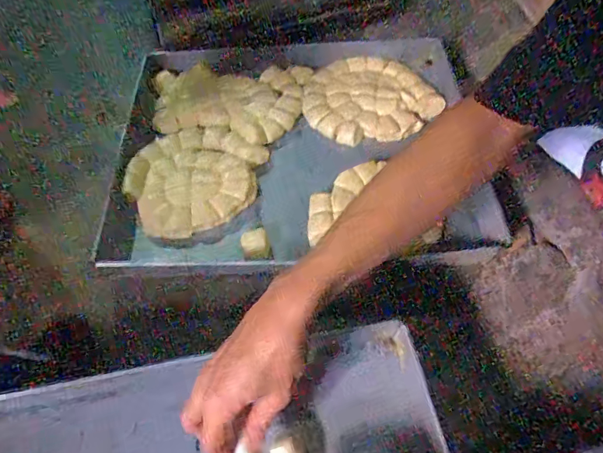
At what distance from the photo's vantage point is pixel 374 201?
61.4 cm

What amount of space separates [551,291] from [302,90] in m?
0.46

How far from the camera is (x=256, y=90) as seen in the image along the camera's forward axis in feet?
2.31

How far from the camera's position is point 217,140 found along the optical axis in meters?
0.68

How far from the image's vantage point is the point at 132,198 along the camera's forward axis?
0.61m

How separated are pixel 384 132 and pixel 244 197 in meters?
0.24

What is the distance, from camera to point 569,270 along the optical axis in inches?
21.86

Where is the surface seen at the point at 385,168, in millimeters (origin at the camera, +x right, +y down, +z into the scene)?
(119, -82, 622)

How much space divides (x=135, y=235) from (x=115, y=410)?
21.6cm

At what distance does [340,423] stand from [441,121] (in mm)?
456

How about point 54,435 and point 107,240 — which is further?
point 107,240

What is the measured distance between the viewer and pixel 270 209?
2.030 ft

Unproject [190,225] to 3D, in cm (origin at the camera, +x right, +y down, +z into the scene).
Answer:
(-15.1, -0.2, 59.9)

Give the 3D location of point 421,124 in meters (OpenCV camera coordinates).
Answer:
(0.185, -0.157, 0.677)

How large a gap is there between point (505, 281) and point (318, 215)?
257mm

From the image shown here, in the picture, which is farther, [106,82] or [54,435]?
[106,82]

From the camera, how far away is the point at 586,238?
575 millimetres

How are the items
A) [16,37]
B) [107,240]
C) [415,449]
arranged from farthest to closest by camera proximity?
[107,240] > [16,37] > [415,449]

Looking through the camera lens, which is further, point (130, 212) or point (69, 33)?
point (130, 212)

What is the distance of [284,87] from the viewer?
71.3 centimetres

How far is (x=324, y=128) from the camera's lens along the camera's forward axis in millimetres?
684

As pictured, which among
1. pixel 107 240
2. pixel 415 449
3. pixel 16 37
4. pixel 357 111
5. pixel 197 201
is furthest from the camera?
pixel 357 111

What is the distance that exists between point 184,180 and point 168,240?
9.9cm
